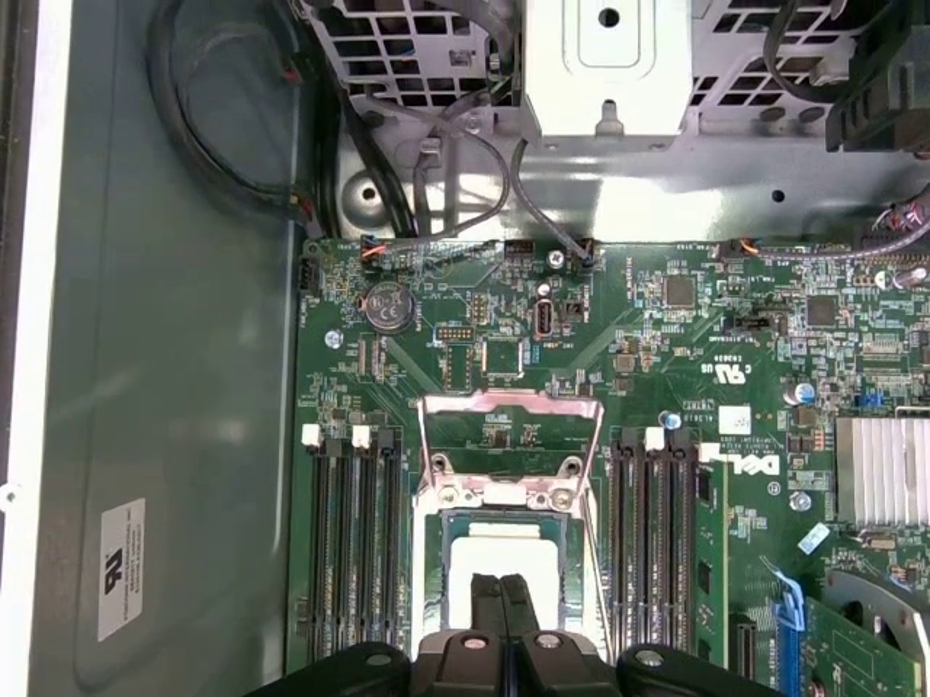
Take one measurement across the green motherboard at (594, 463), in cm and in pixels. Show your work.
Actual size ~ 22.7 cm
Endpoints: (294, 453), (842, 472)
Apparent size = sqrt((842 - 294)**2 + (472 - 453)**2) = 548 px
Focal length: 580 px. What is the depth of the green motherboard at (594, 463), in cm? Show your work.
Depth = focal length * actual size / apparent size = 580 * 22.7 / 548 = 24.0 cm
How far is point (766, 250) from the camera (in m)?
0.241
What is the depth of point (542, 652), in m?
0.099
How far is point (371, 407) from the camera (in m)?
0.246
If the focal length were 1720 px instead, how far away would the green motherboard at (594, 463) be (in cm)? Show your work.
Depth = focal length * actual size / apparent size = 1720 * 22.7 / 548 = 71.2 cm
